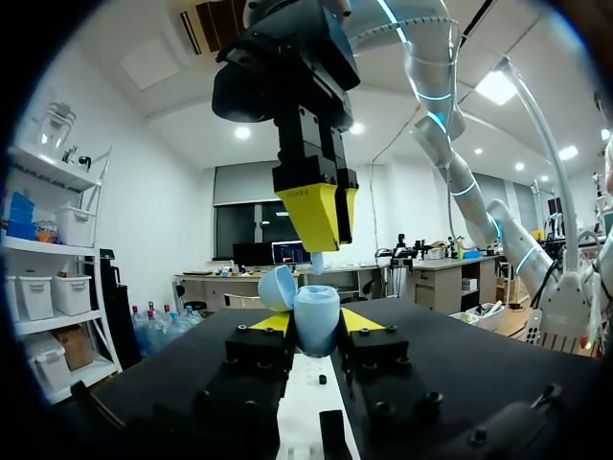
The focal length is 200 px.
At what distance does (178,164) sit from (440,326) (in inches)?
126.34

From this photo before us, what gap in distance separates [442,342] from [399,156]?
10.979ft

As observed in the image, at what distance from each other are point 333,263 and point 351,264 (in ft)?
0.898

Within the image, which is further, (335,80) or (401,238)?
(401,238)

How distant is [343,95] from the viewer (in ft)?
0.388

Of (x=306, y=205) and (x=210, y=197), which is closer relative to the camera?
(x=306, y=205)

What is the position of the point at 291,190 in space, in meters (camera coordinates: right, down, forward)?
(-0.012, -0.021, 0.094)

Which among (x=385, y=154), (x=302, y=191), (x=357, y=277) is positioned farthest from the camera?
(x=385, y=154)

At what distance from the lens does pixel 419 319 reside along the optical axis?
0.436 m

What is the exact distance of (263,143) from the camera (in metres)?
2.512

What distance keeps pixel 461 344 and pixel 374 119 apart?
2444mm

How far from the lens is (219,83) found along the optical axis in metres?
0.104

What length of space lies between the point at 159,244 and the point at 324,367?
2509 mm

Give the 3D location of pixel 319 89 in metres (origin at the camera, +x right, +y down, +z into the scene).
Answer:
(0.002, -0.075, 0.086)

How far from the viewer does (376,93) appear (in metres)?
1.612

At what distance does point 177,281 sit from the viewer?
7.220 ft

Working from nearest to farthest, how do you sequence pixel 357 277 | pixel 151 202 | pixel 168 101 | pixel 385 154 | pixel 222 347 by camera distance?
pixel 222 347 < pixel 168 101 < pixel 151 202 < pixel 357 277 < pixel 385 154

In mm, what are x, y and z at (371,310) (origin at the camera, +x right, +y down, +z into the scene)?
(171, 238, 576)

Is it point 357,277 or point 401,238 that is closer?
point 401,238

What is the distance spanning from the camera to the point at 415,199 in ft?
9.787

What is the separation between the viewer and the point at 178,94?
51.10 inches

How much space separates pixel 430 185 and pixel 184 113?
3.738 meters

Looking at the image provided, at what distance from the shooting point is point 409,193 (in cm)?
299.4
